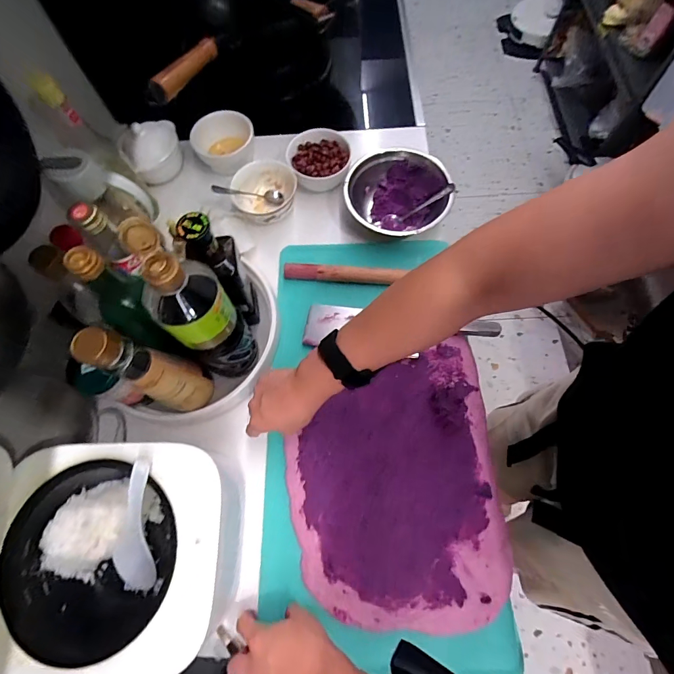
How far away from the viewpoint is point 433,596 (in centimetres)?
46.2

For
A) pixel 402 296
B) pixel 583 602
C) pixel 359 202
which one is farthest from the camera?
pixel 359 202

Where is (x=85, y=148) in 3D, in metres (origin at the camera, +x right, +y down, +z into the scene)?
(-0.389, -0.292, 0.575)

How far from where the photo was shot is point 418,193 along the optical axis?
27.12 inches

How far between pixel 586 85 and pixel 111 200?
2500mm

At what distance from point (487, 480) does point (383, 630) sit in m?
0.225

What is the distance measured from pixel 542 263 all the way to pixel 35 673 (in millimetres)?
576

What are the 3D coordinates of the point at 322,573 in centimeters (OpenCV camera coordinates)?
(-1.8, 30.1, 47.5)

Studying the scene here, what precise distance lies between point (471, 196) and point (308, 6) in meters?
1.437

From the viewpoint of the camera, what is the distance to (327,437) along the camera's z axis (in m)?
0.513

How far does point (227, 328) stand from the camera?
0.435m

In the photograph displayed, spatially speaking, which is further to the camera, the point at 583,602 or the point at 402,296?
the point at 583,602

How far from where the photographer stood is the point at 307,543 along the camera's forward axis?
49.0 cm

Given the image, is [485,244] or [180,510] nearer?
[485,244]

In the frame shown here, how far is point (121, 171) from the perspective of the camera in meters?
0.623

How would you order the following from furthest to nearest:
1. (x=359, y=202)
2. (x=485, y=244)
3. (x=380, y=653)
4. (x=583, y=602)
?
(x=359, y=202) > (x=583, y=602) > (x=380, y=653) > (x=485, y=244)

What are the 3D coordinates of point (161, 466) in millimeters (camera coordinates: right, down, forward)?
(-187, 138, 396)

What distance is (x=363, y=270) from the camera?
62.4 cm

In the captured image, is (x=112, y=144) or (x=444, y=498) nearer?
(x=444, y=498)

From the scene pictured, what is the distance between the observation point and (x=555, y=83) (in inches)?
81.66

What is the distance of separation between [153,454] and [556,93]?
2615 mm

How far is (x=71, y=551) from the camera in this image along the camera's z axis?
0.416 m

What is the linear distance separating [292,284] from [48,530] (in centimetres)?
45.3
